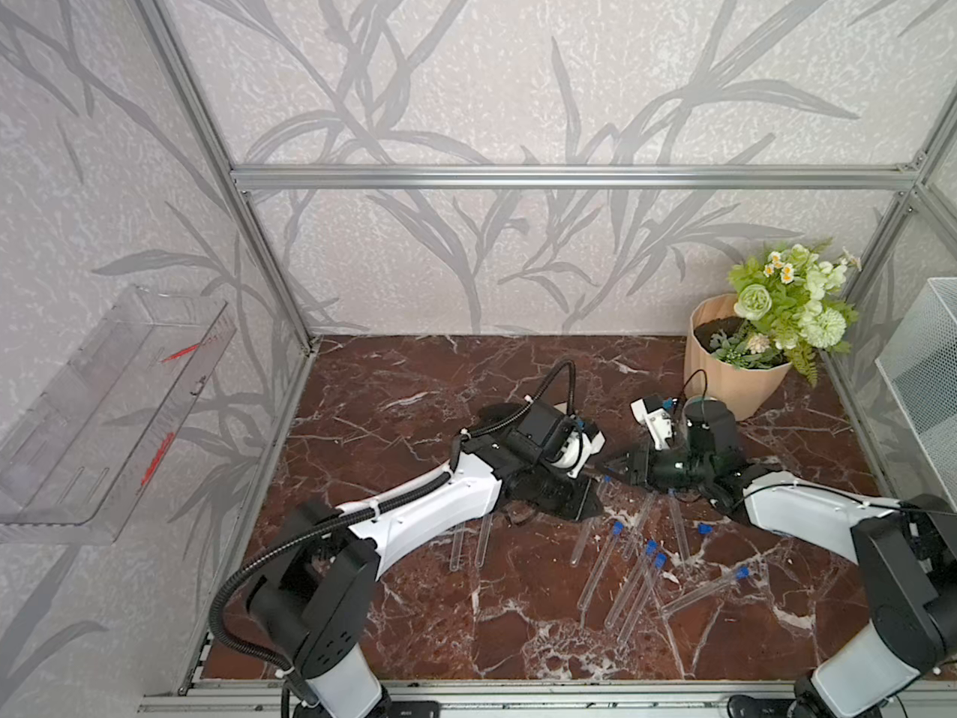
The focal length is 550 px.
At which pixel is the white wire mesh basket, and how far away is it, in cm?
(934, 364), 104.5 cm
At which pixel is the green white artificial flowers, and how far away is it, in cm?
(781, 323), 88.2 cm
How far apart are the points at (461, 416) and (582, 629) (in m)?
0.463
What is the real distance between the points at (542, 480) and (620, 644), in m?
0.305
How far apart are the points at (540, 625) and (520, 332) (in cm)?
64.1
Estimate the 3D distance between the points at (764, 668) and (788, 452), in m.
0.398
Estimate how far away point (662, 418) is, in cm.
84.6
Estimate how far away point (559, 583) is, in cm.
88.8
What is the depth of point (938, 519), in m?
0.490
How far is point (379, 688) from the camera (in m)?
0.646
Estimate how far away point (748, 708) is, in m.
0.761
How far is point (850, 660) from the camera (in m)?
0.588
